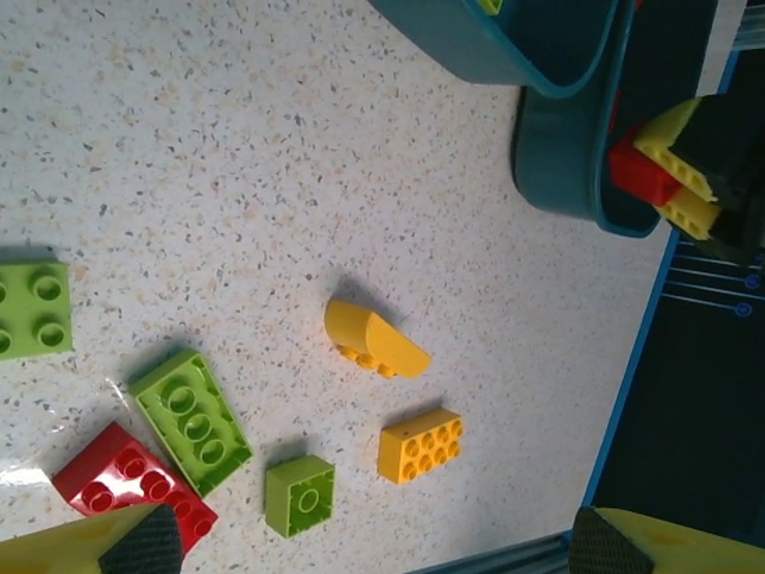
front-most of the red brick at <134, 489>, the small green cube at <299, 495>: the red brick
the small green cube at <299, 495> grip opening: 37 millimetres
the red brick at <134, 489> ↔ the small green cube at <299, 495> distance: 91 millimetres
